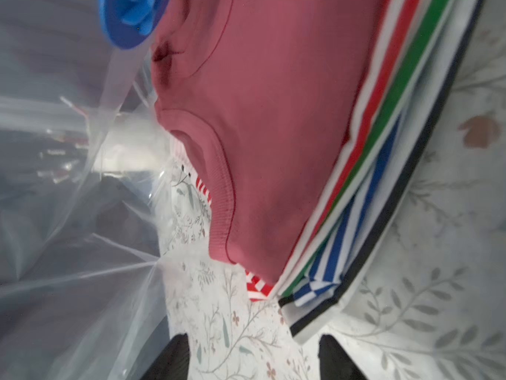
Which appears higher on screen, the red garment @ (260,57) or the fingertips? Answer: The red garment @ (260,57)
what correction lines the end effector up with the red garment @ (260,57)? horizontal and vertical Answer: Right 0.0 inches, up 3.8 inches
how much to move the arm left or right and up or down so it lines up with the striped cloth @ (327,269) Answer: Right 1.4 inches, up 0.2 inches
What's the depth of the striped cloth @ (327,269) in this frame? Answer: 5.0 inches
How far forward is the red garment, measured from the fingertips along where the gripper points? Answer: 3.8 inches
